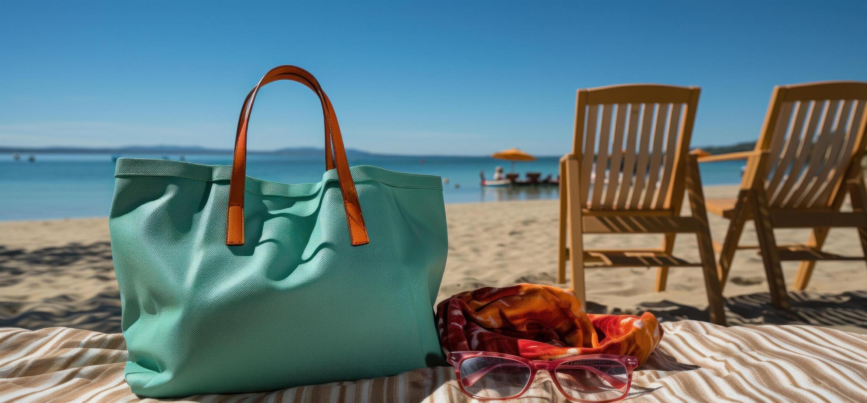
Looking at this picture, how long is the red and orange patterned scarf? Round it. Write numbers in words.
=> nine inches
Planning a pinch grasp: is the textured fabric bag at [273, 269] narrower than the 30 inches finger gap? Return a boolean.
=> true
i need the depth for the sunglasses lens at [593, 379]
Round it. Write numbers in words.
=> nineteen inches
